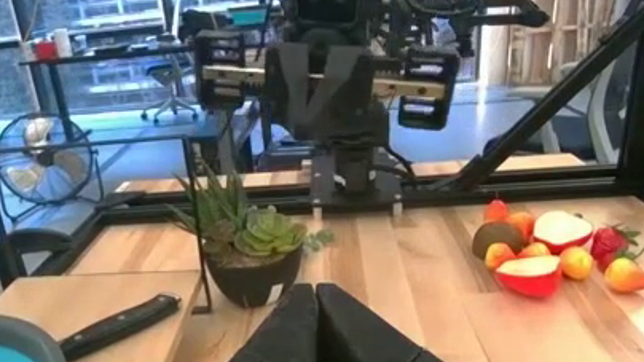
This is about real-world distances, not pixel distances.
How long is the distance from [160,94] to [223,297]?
3.583 meters

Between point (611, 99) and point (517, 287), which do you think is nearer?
point (517, 287)

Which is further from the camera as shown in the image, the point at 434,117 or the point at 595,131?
the point at 595,131

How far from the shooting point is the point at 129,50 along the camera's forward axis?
357.9 centimetres

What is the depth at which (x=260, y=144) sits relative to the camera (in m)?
2.956

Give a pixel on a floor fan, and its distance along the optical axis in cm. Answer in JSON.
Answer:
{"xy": [56, 179], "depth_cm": 292.4}

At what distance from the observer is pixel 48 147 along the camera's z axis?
282.5 centimetres

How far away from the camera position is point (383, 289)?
0.532 metres

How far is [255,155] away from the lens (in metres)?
2.855

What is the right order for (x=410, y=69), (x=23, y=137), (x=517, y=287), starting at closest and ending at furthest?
(x=410, y=69)
(x=517, y=287)
(x=23, y=137)

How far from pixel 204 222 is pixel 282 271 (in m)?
0.090

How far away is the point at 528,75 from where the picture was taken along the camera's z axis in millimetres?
4127

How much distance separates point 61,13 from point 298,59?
431.1cm

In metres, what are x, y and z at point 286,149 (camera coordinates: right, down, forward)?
(-0.211, -0.177, 2.930)

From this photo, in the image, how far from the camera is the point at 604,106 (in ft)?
6.639

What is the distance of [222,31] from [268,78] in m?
0.052

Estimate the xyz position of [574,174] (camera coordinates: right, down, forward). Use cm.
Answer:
(34.7, -0.7, 75.0)

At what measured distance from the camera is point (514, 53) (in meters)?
4.076
